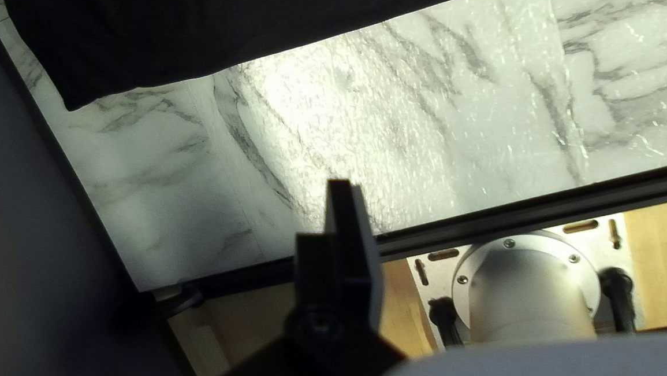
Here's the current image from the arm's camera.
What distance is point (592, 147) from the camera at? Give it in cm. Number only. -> 53.0
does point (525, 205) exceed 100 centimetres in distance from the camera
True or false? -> False.
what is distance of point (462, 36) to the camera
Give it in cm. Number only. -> 50.9
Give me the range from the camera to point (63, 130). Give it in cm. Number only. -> 60.1
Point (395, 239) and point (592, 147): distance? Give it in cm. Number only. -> 18.3
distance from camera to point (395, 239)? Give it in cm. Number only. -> 59.1
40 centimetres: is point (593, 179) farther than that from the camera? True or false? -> True.
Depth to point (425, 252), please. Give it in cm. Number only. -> 58.6
